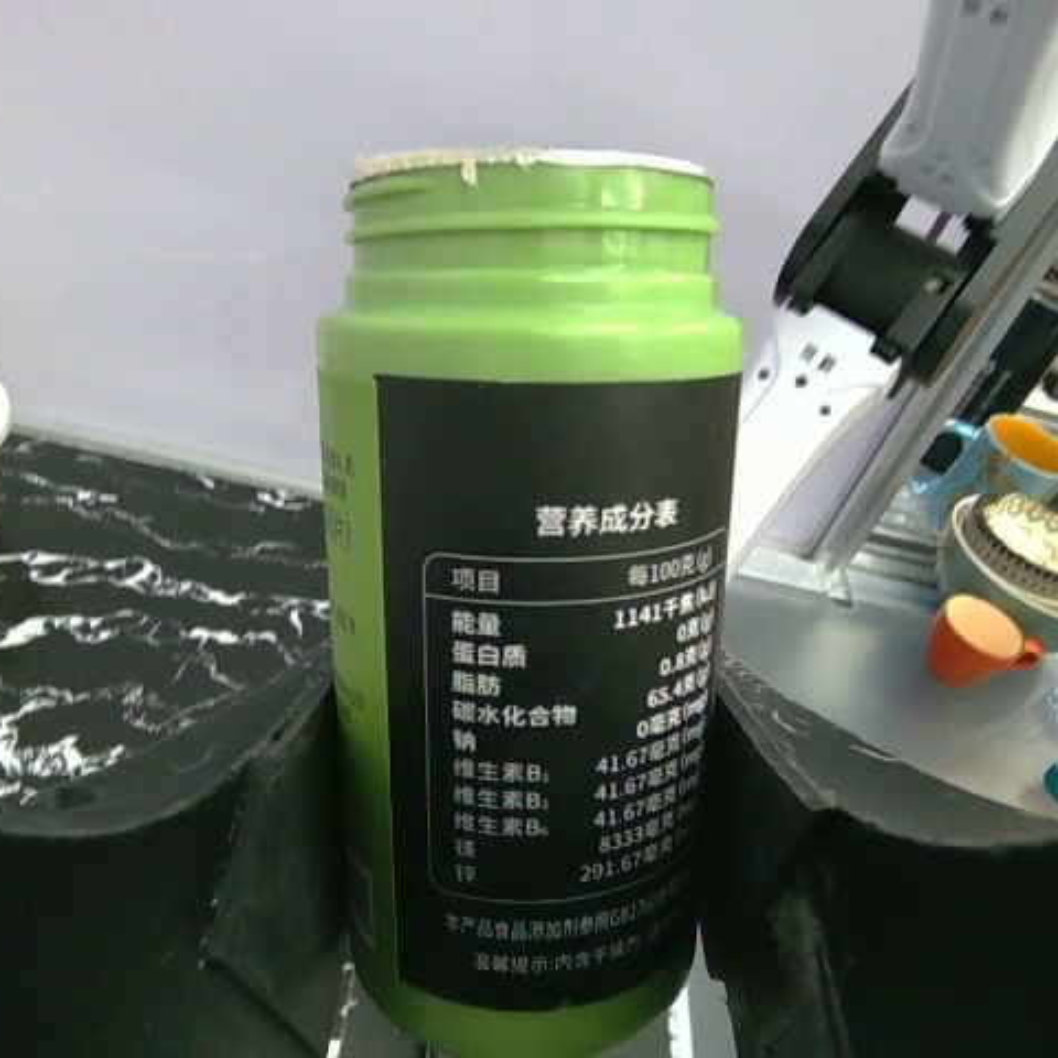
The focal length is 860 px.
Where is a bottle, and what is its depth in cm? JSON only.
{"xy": [527, 362], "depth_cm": 8.1}
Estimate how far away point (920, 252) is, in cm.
40.5
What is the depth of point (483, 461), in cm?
8.4
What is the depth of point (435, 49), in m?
0.53
